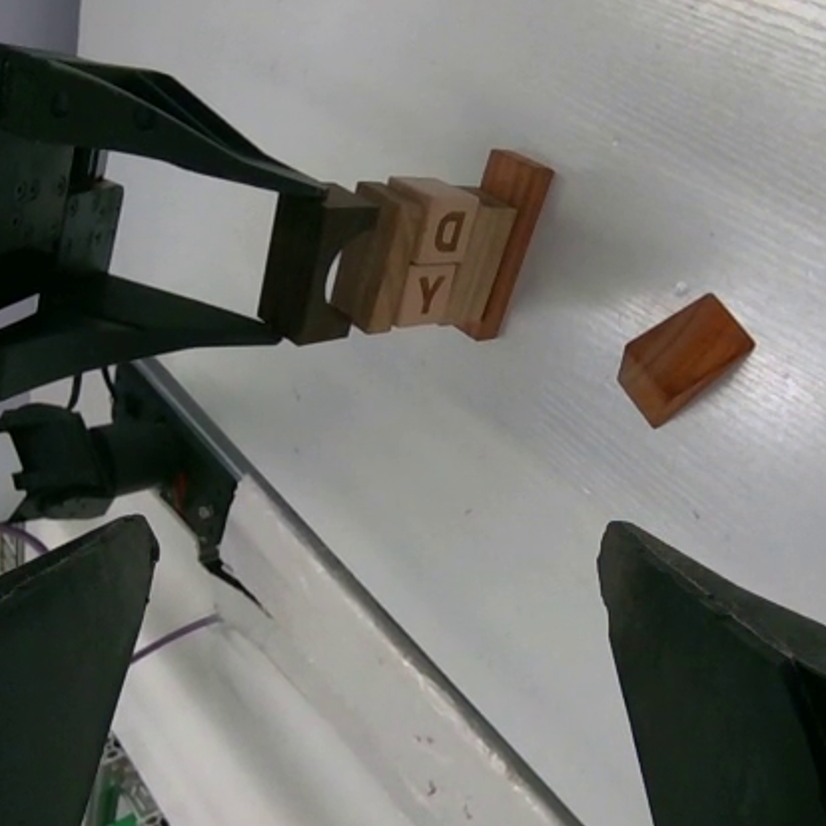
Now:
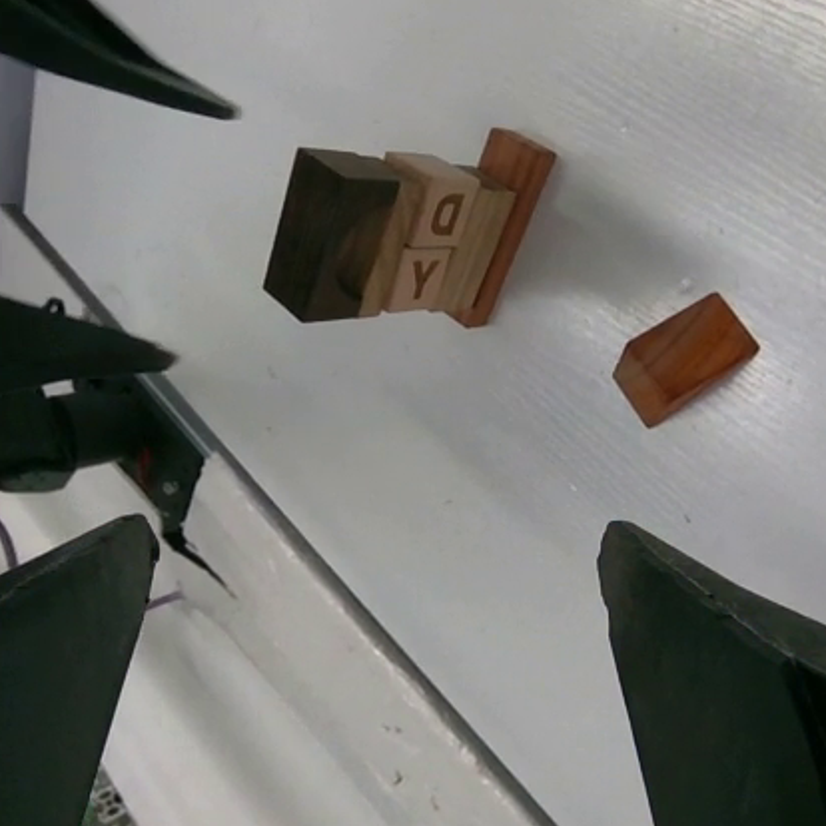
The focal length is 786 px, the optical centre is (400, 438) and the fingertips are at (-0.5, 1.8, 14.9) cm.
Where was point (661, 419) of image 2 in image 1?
[665, 419]
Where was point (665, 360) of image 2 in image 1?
[663, 359]
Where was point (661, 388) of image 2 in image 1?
[661, 386]
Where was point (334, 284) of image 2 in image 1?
[323, 307]
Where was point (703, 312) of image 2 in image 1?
[698, 312]
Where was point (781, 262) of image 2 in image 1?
[770, 260]
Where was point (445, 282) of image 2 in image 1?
[453, 296]
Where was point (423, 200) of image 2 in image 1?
[425, 219]
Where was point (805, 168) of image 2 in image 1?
[786, 169]
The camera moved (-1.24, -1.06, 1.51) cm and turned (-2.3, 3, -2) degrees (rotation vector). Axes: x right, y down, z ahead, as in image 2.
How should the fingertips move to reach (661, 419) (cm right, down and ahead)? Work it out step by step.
In image 1: (665, 419)
Lens distortion: small
Without the rotation = (665, 419) rotated by (2.3, -3, 2) degrees = (621, 396)
Parallax in x = 621 - 661 = -40 px
Pixels from centre = 621 - 400 = 221 px
Depth = (focal length * move right - pixels from centre * move ahead) / parallax = (786 * (-1.24) - 221 * 1.51) / (-40) = (-974.64 - 333.71) / (-40) = -1308.35 / (-40) = 32.7 cm
Right of the camera = (x - centre x) * depth / focal length = (661 - 400) * 32.7 / 786 = 10.9 cm
Down from the camera = (y - centre y) * depth / focal length = (419 - 438) * 32.7 / 786 = -0.8 cm
Offset = (right, down, depth) - fingertips = (10.9, -0.8, 32.7) - (-0.5, 1.8, 14.9) = (11.4, -2.6, 17.8) cm
Is that point where the fingertips would close? no
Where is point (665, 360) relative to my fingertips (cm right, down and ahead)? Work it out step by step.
In image 1: (663, 359)
Lens distortion: small
Without the rotation = (663, 359) rotated by (2.3, -3, 2) degrees = (622, 337)
Parallax in x = 622 - 665 = -43 px
Pixels from centre = 622 - 400 = 222 px
Depth = (focal length * move right - pixels from centre * move ahead) / parallax = (786 * (-1.24) - 222 * 1.51) / (-43) = (-974.64 - 335.22) / (-43) = -1309.86 / (-43) = 30.5 cm
Right of the camera = (x - centre x) * depth / focal length = (665 - 400) * 30.5 / 786 = 10.3 cm
Down from the camera = (y - centre y) * depth / focal length = (360 - 438) * 30.5 / 786 = -3.0 cm
Offset = (right, down, depth) - fingertips = (10.3, -3.0, 30.5) - (-0.5, 1.8, 14.9) = (10.8, -4.8, 15.6) cm
Is that point where the fingertips would close? no
